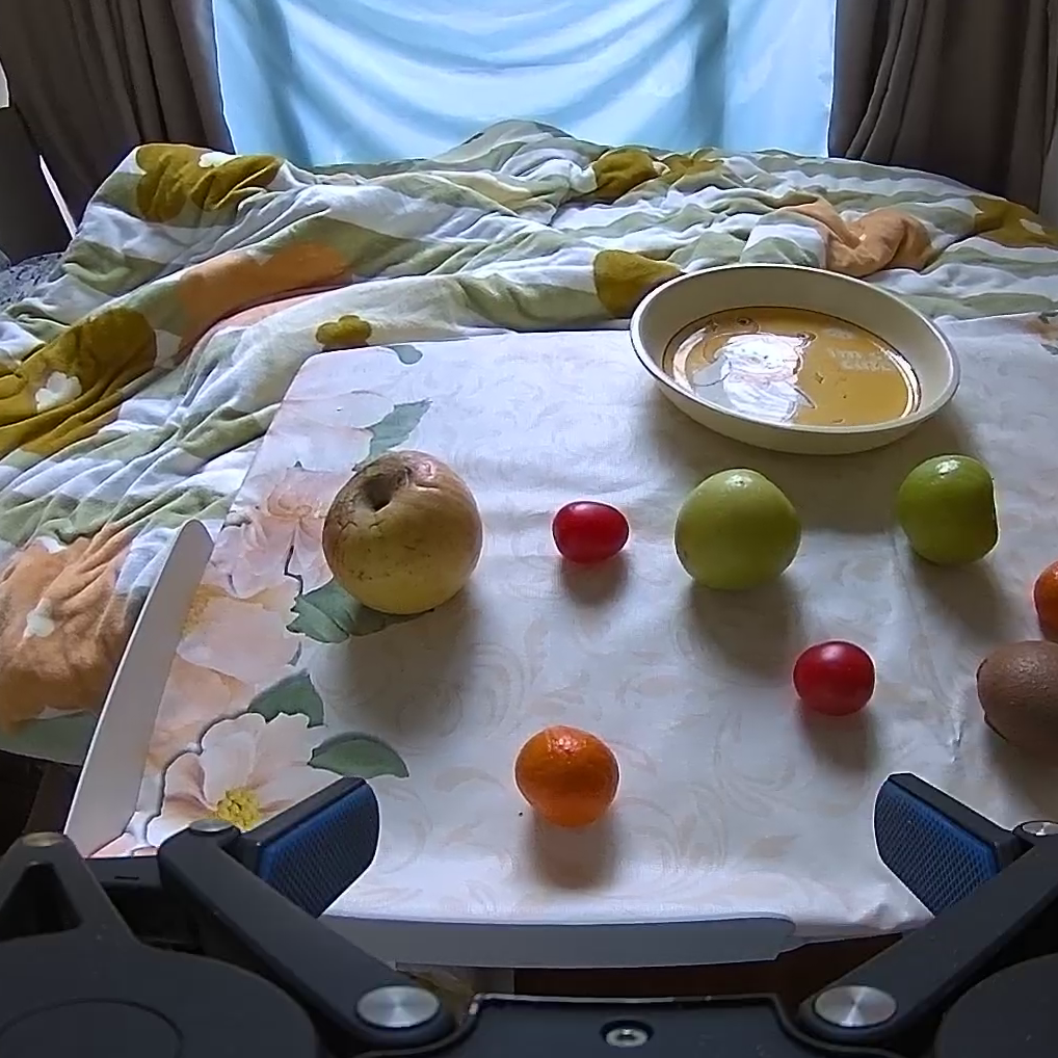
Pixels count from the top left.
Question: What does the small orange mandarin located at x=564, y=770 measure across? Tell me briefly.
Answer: Around 3.7 cm, I'd say.

